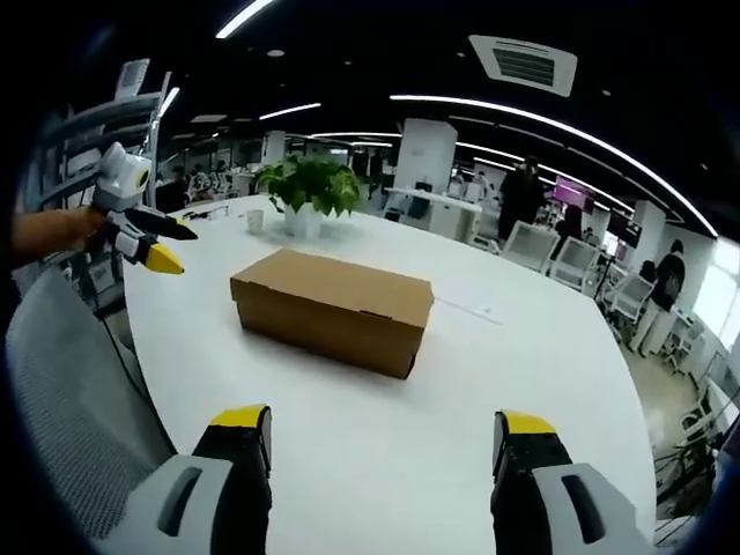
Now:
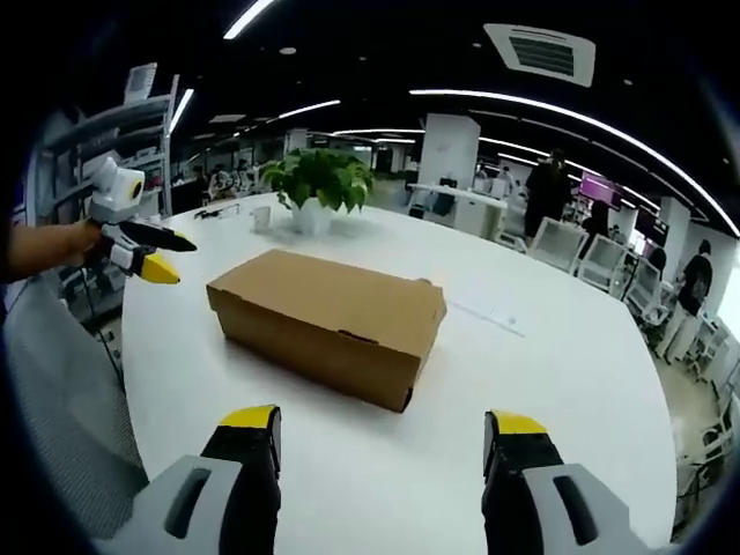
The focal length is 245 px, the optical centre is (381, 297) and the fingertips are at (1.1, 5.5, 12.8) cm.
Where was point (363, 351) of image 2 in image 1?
[377, 327]
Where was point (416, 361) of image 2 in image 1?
[420, 331]
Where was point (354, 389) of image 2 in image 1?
[364, 362]
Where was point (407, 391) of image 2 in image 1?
[411, 358]
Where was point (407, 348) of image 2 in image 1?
[413, 322]
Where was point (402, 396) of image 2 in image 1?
[407, 362]
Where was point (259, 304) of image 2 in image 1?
[288, 293]
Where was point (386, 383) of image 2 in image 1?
[393, 353]
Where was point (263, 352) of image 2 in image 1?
[282, 337]
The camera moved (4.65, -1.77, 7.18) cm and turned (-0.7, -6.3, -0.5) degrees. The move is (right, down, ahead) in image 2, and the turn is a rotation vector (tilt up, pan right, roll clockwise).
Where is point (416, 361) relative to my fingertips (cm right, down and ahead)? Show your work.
Same point in image 1: (420, 331)
Lens distortion: small
Without the rotation = (420, 331) rotated by (0.7, 6.3, 0.5) degrees = (448, 329)
Parallax in x = 448 − 416 = 32 px
Pixels from centre = 448 − 381 = 67 px
Depth = (focal length × move right − pixels from centre × move ahead) ÷ parallax = (245 × 4.65 − 67 × 7.18) ÷ 32 = (1139.25 − 481.06) ÷ 32 = 658.19 ÷ 32 = 20.6 cm
Right of the camera ≈ 3.1 cm
Down from the camera ≈ 5.5 cm
Offset = (right, down, depth) − fingertips = (3.1, 5.5, 20.6) − (1.1, 5.5, 12.8) = (2.0, 0.0, 7.8) cm
Would closing now pinch that exact spot? no
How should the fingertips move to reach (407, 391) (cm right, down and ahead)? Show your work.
Same point in image 1: (411, 358)
Lens distortion: small
Without the rotation = (411, 358) rotated by (0.7, 6.3, 0.5) degrees = (438, 356)
Parallax in y = 356 − 391 = -35 px
Pixels from centre = 356 − 297 = 59 px
Depth = (focal length × move down − pixels from centre × move ahead) ÷ parallax = (245 × (-1.77) − 59 × 7.18) ÷ (-35) = (-433.65 − 423.62) ÷ (-35) = -857.27 ÷ (-35) = 24.5 cm
Right of the camera ≈ 2.8 cm
Down from the camera ≈ 9.9 cm
Offset = (right, down, depth) − fingertips = (2.8, 9.9, 24.5) − (1.1, 5.5, 12.8) = (1.7, 4.4, 11.7) cm
Would closing now pinch that exact spot? no
